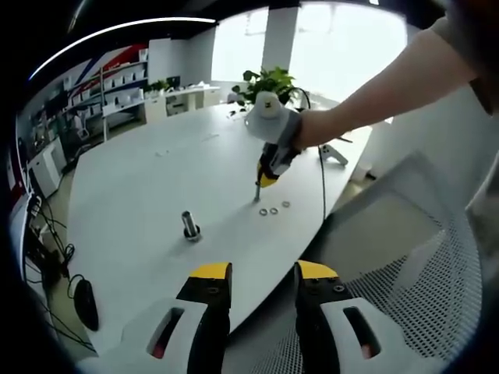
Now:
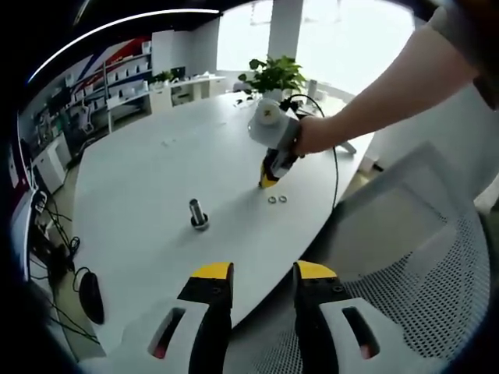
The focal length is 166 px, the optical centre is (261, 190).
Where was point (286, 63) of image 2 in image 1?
[279, 74]
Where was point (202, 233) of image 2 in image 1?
[195, 244]
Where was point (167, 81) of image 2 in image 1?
[162, 90]
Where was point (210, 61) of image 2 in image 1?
[205, 72]
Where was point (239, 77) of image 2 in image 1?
[233, 88]
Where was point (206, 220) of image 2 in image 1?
[198, 232]
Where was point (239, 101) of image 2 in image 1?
[233, 113]
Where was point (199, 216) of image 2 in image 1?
[191, 228]
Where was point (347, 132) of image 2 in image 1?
moved
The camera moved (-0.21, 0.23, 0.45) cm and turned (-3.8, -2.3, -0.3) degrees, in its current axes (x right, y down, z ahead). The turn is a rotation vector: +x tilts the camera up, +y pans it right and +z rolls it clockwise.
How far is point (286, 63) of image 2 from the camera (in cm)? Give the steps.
Same point in image 1: (279, 74)
Lens distortion: too large to triangulate
Estimated depth ≈ 79.7 cm
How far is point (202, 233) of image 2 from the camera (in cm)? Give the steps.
Same point in image 1: (195, 244)
Lens distortion: too large to triangulate
Estimated depth ≈ 29.8 cm
